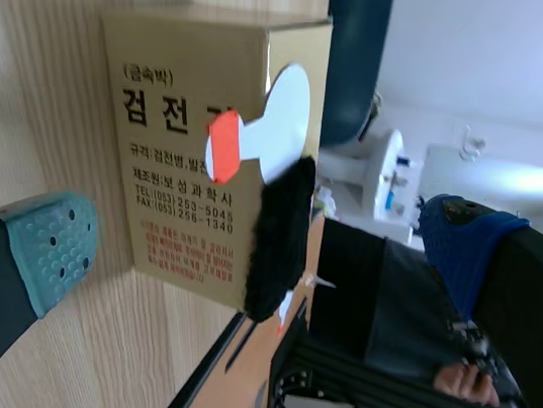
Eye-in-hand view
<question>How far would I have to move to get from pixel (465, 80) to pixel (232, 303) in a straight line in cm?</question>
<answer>222 cm.</answer>
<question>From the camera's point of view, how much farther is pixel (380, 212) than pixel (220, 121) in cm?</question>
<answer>232 cm.</answer>
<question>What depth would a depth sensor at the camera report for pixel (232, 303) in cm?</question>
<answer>26 cm.</answer>
